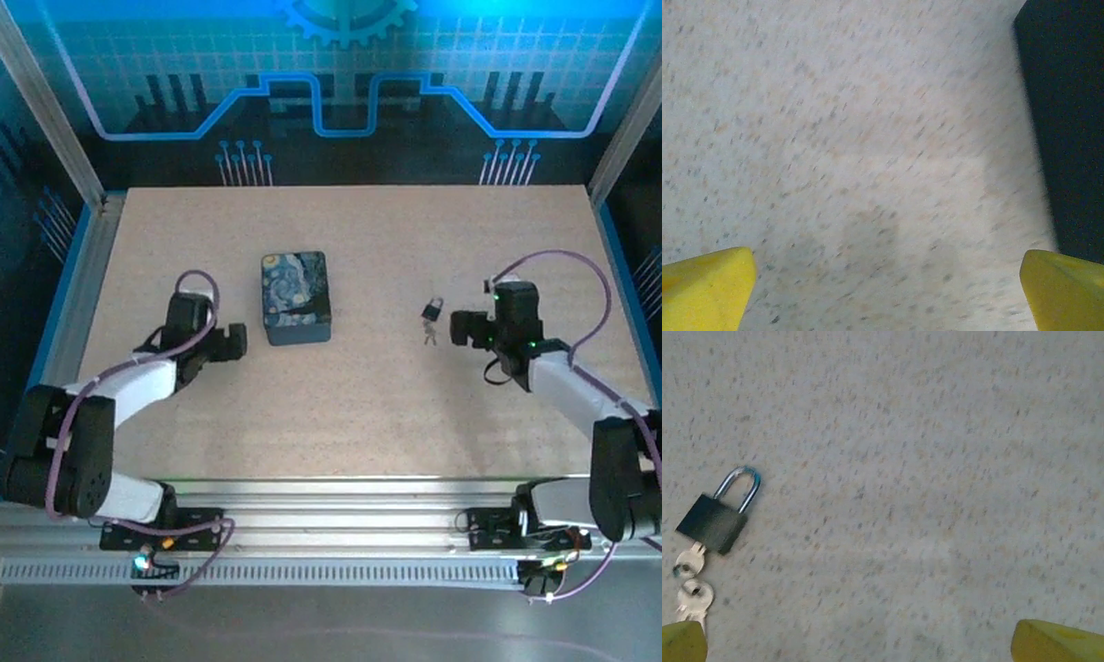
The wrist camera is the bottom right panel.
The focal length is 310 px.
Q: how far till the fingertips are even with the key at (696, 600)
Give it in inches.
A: ~2.8 in.
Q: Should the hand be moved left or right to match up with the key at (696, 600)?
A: Left.
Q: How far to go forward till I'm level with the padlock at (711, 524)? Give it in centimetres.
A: ~9.6 cm.
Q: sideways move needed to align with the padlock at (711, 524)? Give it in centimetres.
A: 8.6 cm left.
